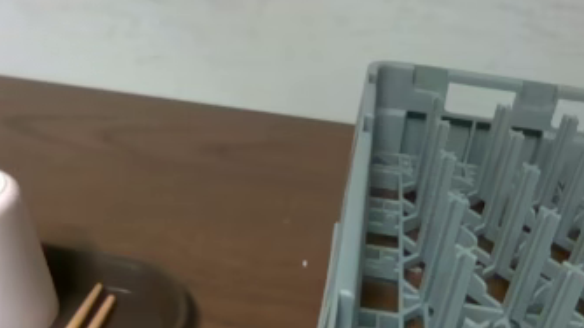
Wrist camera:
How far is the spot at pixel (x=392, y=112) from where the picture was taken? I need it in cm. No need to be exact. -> 50
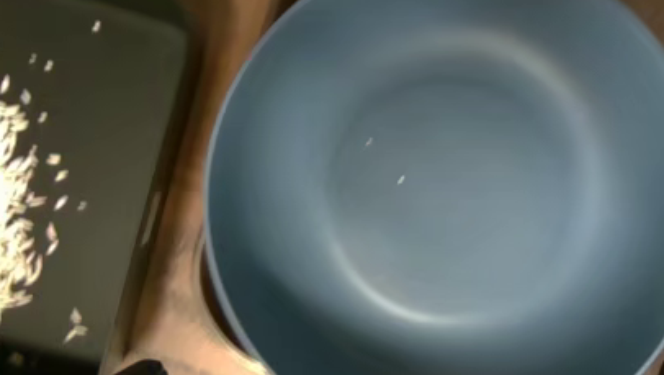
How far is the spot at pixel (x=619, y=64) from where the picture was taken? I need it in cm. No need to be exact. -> 21
